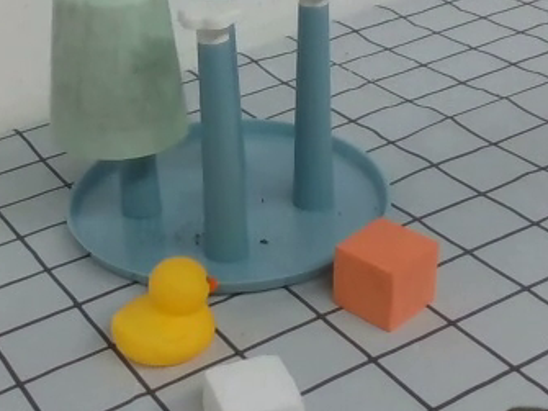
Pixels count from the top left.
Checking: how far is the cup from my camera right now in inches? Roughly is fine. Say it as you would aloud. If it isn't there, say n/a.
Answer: Twenty-one inches
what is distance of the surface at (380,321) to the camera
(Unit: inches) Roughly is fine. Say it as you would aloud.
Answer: Twenty inches
